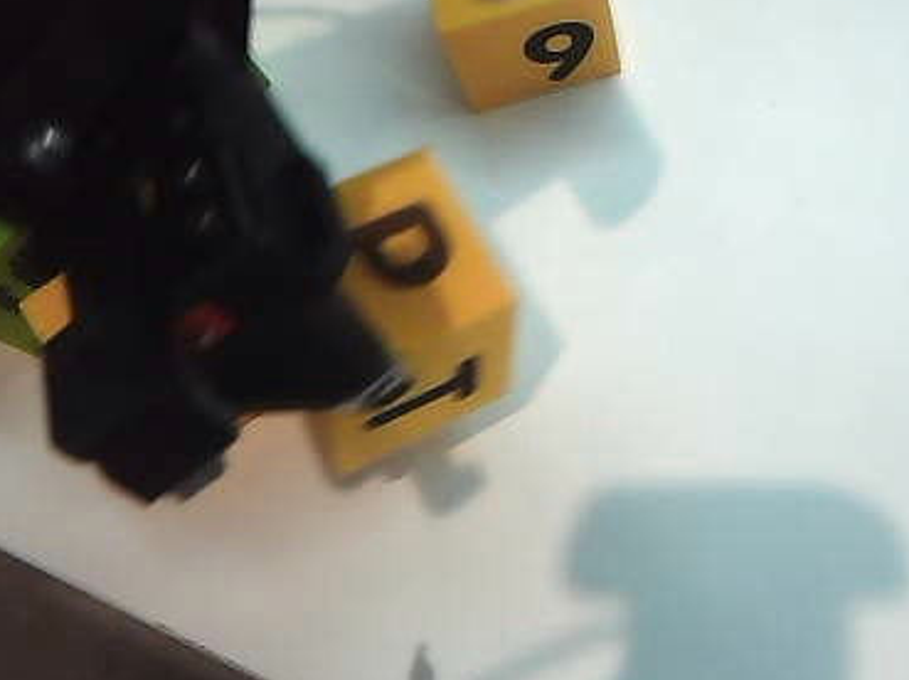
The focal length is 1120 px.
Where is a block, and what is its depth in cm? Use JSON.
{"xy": [422, 277], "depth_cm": 26.0}
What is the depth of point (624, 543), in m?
0.318
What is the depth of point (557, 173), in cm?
35.8
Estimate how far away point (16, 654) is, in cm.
115.5
